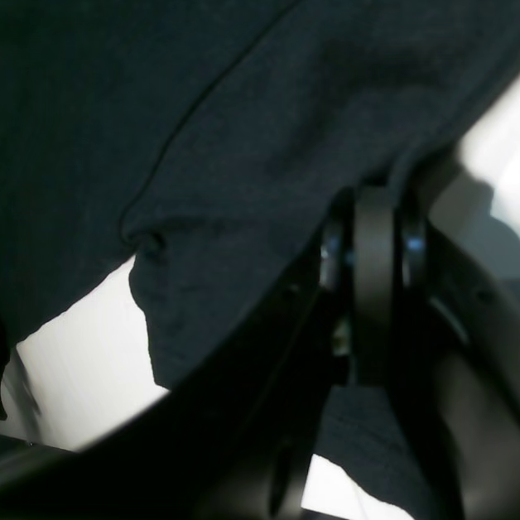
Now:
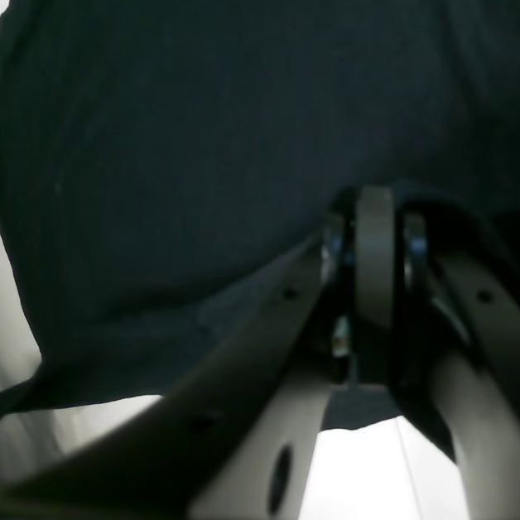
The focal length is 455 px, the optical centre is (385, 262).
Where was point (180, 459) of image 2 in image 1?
on the gripper
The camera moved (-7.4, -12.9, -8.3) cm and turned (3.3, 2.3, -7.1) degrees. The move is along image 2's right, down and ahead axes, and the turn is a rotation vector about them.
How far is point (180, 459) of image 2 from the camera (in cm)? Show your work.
Same point in image 1: it moves with the camera, so can't triangulate
Depth by eye ~ 5.2 cm
